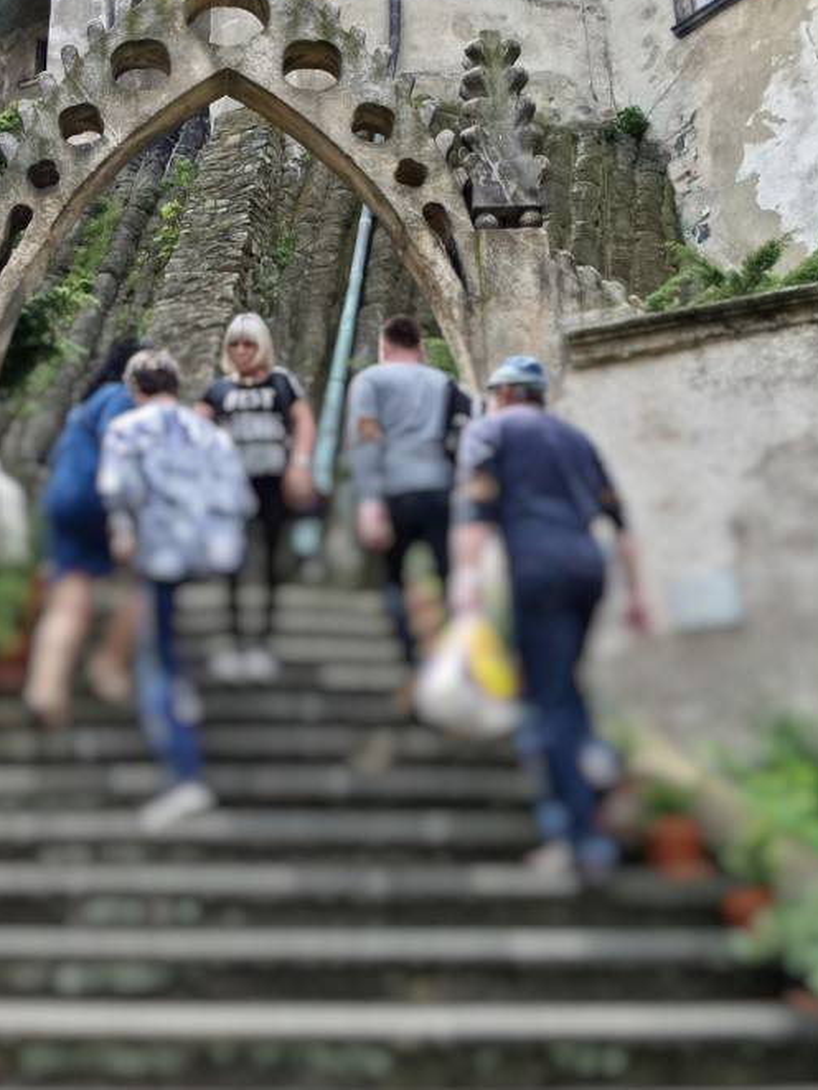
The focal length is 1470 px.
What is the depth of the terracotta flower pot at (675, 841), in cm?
434.8
